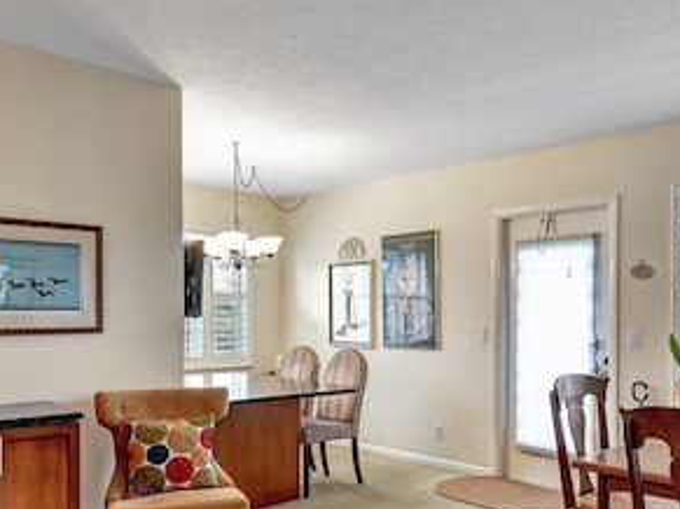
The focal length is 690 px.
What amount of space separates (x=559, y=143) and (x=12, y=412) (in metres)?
3.66

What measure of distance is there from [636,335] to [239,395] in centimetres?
261

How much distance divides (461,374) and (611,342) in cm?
135

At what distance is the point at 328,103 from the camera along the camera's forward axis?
4.02 meters

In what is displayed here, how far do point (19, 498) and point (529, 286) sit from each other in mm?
3566

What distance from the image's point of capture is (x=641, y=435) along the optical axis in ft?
6.22

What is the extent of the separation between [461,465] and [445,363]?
2.75 feet

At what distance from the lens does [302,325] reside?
681 centimetres

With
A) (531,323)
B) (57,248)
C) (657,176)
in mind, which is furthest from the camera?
(531,323)

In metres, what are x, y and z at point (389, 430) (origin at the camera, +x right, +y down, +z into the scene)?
(0.46, 1.58, 5.97)

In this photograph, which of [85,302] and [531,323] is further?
[531,323]

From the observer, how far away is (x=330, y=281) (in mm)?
6541

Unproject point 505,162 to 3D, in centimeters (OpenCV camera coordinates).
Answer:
(128, -69, 517)

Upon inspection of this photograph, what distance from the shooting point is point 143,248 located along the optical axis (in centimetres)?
373

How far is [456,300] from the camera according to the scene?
17.8ft

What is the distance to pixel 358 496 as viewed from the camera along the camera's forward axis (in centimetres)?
467

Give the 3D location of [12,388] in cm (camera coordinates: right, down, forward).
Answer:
(-147, 63, 331)

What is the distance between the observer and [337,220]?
6518 millimetres

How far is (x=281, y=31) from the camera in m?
3.08

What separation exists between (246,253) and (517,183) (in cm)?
205

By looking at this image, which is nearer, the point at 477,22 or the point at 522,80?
the point at 477,22

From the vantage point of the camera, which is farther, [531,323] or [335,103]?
[531,323]

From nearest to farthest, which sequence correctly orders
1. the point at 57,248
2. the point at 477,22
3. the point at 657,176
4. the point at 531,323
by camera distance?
1. the point at 477,22
2. the point at 57,248
3. the point at 657,176
4. the point at 531,323
